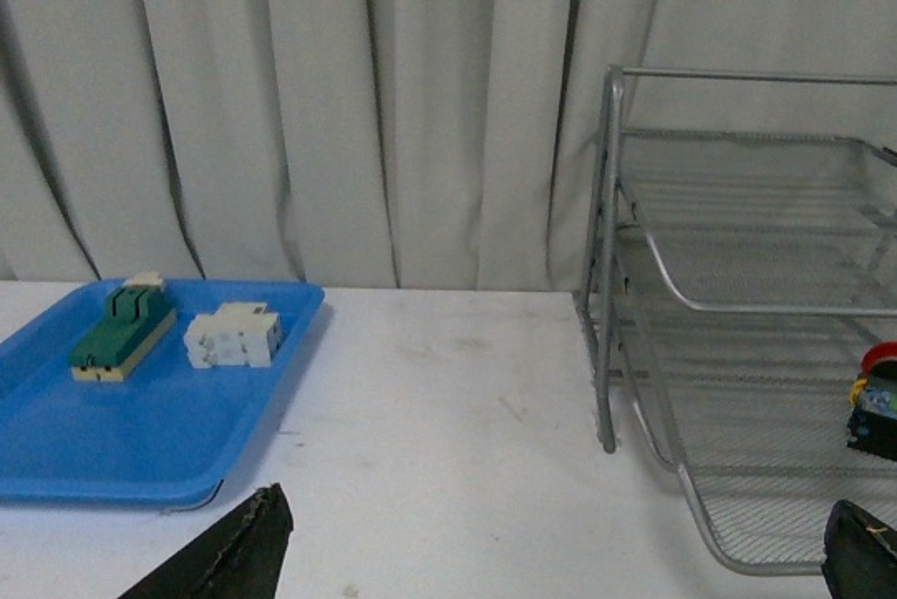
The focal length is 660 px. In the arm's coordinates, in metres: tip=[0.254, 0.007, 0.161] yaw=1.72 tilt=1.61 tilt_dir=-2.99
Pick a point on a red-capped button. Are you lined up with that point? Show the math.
Red-capped button: at (889, 397)
Spot straight below the gripper: below the picture
Error right in the picture: about 0.226 m
Error up in the picture: about 0.242 m
Picture right, in the arm's axes = (cos(yaw), sin(yaw)) = (cos(1.72), sin(1.72)) = (-0.149, 0.989)
Picture up, in the arm's axes = (-sin(yaw), cos(yaw)) = (-0.989, -0.149)
Move = error right * picture right + error up * picture up = 0.226 * (-0.149, 0.989) + 0.242 * (-0.989, -0.149) = (-0.273, 0.187) m
New position = tip + move = (0.254, 0.007) + (-0.273, 0.187) = (-0.019, 0.194) m
Distance to move = sqrt((-0.273)^2 + 0.187^2) = 0.331 m
Lined up (within 0.02 m)? 0.331 >= 0.02, so no
